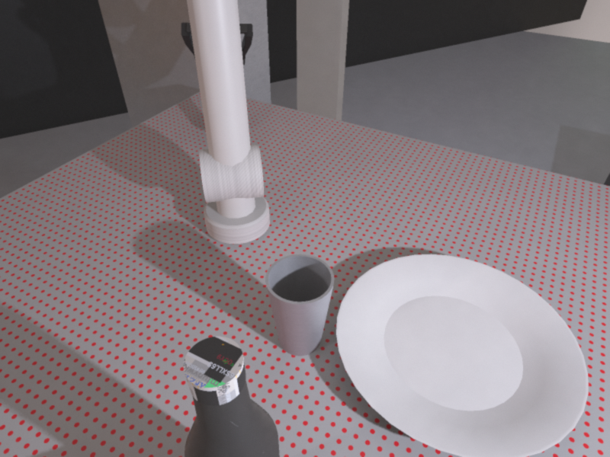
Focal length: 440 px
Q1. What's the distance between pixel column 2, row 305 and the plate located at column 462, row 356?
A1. 559mm

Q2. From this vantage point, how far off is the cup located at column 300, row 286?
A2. 494mm

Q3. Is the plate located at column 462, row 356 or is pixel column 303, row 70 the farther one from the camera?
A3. pixel column 303, row 70

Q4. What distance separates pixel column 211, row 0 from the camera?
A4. 470mm

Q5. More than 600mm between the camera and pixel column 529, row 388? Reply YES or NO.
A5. NO

